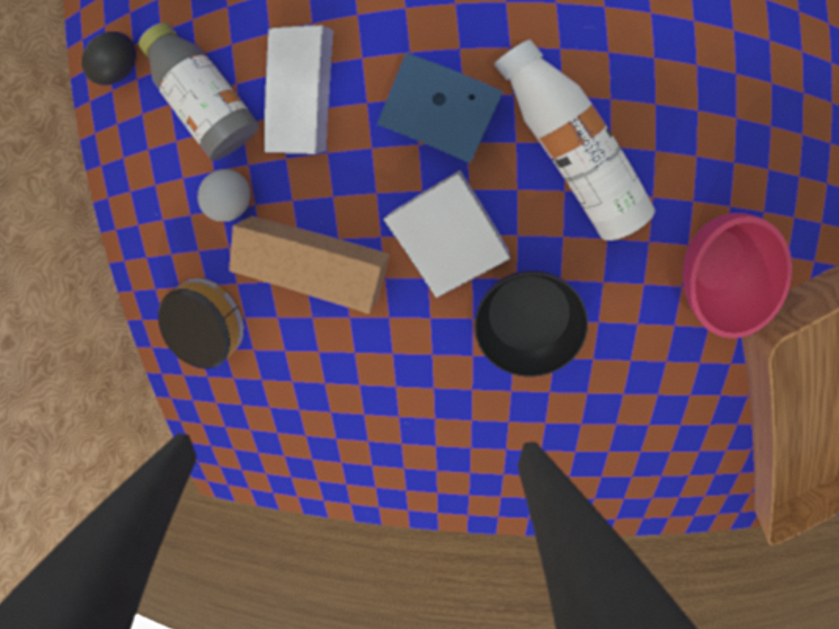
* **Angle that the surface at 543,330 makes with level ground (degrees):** 0°
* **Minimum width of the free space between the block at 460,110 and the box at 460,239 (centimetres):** 1.2 centimeters
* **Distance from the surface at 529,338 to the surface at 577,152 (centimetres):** 15.7 centimeters
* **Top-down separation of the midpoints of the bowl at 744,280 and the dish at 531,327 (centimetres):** 16.7 centimeters
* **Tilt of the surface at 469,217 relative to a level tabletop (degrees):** 0°
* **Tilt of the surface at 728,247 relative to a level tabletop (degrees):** 0°
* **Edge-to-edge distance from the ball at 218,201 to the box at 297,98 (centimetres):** 3.1 centimeters
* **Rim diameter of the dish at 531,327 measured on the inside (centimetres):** 8.4 centimeters
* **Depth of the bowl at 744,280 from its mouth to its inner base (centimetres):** 4.2 centimeters
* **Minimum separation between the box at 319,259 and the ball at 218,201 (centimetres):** 0.5 centimeters
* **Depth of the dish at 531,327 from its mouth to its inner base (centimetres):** 2.4 centimeters
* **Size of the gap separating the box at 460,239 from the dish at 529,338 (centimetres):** 1.0 centimeters
